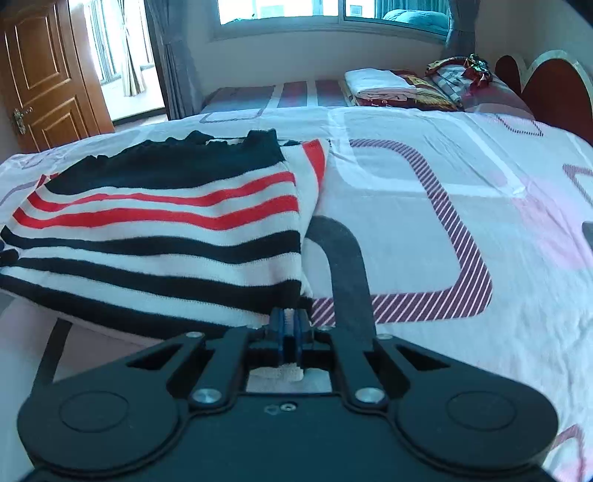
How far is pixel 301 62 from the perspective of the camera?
1.529 meters

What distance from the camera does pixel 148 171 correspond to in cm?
31.3

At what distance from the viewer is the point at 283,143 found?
0.326 meters

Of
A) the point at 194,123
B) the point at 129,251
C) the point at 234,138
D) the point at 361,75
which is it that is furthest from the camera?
the point at 361,75

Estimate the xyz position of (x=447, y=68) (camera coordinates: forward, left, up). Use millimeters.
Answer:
(1168, -942, 1111)

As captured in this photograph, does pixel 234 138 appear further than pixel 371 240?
Yes

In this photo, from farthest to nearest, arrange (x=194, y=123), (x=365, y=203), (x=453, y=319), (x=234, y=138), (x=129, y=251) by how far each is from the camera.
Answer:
(x=194, y=123) → (x=234, y=138) → (x=365, y=203) → (x=129, y=251) → (x=453, y=319)

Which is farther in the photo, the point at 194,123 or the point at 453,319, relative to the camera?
the point at 194,123

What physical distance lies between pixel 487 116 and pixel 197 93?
70.12 inches

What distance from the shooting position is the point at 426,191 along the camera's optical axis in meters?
0.257

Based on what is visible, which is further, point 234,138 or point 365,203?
point 234,138

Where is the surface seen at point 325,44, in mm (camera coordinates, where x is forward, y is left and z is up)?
(1432, -239, 1390)

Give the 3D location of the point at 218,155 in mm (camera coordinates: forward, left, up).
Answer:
(314, 86, 119)

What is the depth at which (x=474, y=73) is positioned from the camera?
3.204ft

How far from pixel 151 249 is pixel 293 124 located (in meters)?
0.286

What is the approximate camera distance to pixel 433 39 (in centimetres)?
129.9

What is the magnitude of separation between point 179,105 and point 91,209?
1.738 meters

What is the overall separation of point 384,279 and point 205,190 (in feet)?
0.618

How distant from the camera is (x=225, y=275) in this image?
7.49 inches

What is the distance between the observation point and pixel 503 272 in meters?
0.182

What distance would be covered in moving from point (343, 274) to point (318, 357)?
0.108 meters

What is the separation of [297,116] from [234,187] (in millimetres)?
229

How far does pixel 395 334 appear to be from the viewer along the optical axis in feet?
0.533
